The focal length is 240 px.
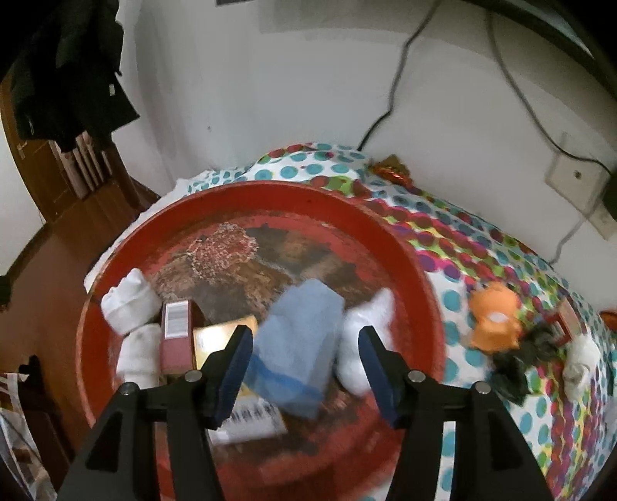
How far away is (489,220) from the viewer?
0.928ft

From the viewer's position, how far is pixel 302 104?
1.155 ft

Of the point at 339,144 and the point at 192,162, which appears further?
the point at 192,162

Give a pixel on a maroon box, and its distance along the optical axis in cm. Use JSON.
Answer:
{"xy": [177, 339], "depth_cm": 15.5}

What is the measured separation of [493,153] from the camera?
21.7cm

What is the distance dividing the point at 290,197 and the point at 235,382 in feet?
0.73

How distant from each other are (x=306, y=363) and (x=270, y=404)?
1.42 inches

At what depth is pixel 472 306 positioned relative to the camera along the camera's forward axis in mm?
191

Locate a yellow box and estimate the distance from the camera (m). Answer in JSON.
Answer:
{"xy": [216, 335], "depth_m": 0.157}

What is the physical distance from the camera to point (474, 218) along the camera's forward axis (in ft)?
0.94

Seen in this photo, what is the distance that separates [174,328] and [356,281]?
0.17m

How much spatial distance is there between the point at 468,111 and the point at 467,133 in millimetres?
32

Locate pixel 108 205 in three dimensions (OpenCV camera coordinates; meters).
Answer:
(-1.606, -0.496, 1.403)

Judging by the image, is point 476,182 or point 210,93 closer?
point 476,182

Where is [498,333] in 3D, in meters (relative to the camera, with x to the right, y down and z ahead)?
(0.161, 0.056, 0.141)

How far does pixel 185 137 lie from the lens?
63.7 centimetres

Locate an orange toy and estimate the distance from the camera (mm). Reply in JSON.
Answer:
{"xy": [496, 320], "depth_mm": 147}

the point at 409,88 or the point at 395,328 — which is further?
the point at 409,88

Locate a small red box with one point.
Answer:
(567, 320)

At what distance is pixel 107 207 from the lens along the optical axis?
1.38 m

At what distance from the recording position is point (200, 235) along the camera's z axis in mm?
262

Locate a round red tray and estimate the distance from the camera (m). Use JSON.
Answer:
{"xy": [270, 193], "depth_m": 0.268}

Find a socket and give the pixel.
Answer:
(575, 181)
